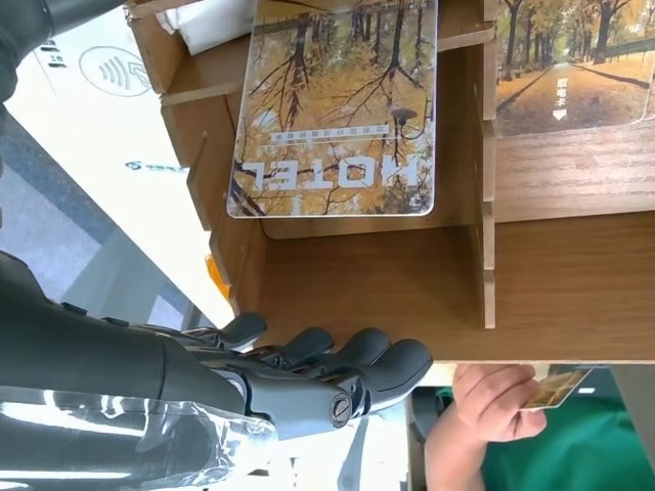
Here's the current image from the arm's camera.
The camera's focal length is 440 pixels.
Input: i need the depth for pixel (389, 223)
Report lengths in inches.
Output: 8.0 in
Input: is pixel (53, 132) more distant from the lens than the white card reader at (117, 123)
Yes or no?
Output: yes
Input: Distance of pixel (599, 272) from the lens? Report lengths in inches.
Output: 6.8 in
